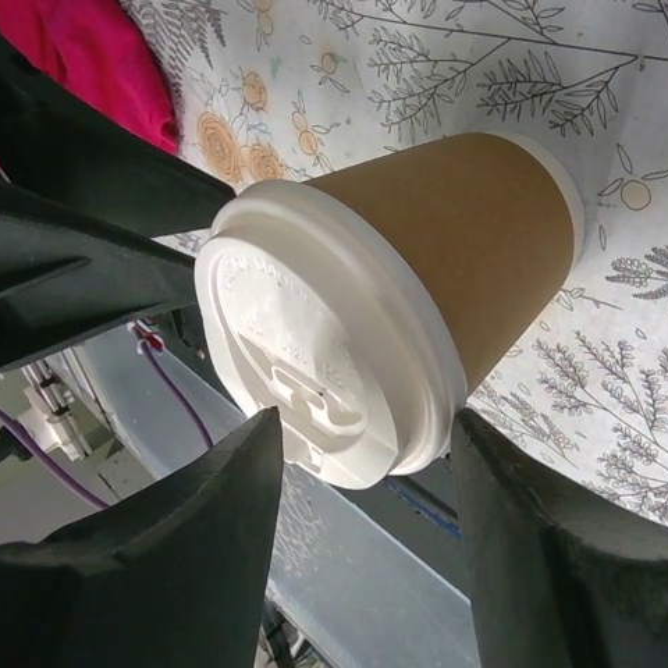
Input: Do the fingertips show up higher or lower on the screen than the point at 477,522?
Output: In the photo, the fingertips appear higher than the point at 477,522.
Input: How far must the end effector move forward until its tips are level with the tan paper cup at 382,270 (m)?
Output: 0.012 m ahead.
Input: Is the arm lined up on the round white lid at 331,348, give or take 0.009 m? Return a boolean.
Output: False
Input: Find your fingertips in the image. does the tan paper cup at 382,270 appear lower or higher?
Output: The tan paper cup at 382,270 is higher in the image.
